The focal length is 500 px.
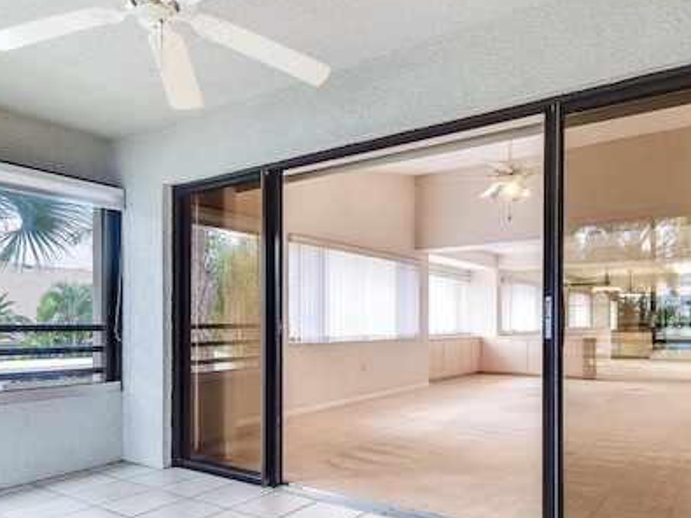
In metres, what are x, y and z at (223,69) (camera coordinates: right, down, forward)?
(-0.69, -1.11, 3.24)

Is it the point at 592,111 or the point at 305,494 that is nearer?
the point at 592,111

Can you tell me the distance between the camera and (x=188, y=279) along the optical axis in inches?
163

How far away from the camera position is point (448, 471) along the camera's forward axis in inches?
137

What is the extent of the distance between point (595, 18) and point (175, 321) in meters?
3.43

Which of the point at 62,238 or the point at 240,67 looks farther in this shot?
the point at 62,238

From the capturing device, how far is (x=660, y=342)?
2.07m

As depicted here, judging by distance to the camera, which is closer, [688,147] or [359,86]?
[688,147]

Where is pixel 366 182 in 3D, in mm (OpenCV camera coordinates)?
(336, -1041, 7130)

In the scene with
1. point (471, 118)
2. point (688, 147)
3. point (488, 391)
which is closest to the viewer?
point (688, 147)

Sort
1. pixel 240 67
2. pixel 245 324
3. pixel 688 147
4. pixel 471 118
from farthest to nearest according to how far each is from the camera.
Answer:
pixel 245 324 → pixel 240 67 → pixel 471 118 → pixel 688 147

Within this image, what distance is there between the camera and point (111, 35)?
294cm

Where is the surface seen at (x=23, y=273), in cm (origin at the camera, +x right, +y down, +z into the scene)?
(-224, 13, 402)

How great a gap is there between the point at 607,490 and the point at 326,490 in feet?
5.87

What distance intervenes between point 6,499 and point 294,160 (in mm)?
2850

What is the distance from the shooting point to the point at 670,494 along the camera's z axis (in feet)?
6.57

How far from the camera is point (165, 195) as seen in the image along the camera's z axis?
4174mm

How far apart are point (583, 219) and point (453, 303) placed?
7.58 m

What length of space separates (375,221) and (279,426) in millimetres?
4183

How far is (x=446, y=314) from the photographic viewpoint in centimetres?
949

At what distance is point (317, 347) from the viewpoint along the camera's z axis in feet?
20.3

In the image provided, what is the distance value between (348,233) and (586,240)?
182 inches

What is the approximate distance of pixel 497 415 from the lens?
17.7 ft
